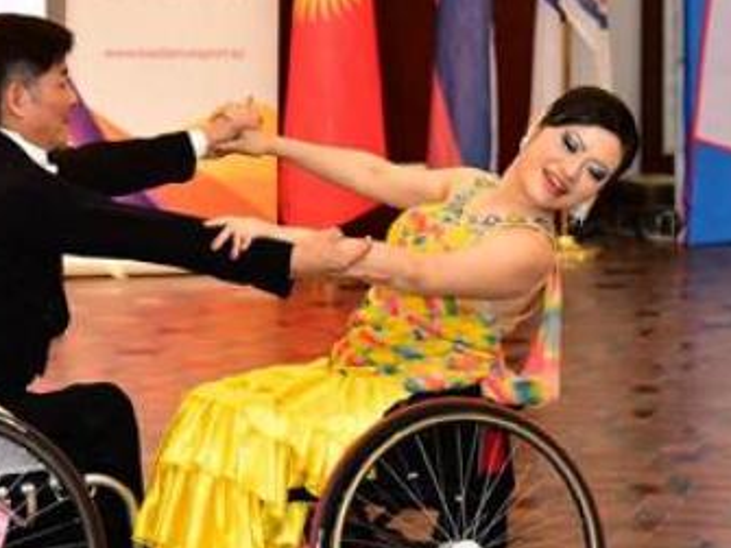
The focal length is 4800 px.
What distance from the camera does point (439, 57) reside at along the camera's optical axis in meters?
15.6

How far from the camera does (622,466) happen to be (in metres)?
10.4

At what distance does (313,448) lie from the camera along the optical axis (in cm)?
730

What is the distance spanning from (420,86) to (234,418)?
360 inches

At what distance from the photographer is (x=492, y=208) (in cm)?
768

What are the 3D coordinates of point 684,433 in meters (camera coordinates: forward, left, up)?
(11.00, -0.73, -0.36)

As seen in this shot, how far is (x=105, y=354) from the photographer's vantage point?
12.9m

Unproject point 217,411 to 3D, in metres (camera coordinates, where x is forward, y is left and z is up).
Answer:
(7.44, 0.23, -0.21)

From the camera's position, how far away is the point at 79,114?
49.3 ft

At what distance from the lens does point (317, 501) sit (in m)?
7.26

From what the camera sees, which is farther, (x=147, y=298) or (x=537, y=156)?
(x=147, y=298)

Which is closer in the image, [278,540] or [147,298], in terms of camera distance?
[278,540]

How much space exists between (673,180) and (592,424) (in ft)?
18.2

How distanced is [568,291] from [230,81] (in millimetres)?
1424

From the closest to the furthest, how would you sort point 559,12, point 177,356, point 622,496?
point 622,496
point 177,356
point 559,12

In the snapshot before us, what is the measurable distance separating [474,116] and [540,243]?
7.93 metres

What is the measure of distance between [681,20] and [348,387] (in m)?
8.50

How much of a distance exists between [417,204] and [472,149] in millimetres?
7487

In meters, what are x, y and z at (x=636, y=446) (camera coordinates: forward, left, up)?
(10.76, -0.61, -0.39)

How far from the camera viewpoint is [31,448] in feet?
23.0

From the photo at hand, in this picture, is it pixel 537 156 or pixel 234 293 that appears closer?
pixel 537 156

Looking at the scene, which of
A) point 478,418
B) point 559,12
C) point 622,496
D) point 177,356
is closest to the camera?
point 478,418

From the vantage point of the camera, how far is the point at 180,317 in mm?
13918
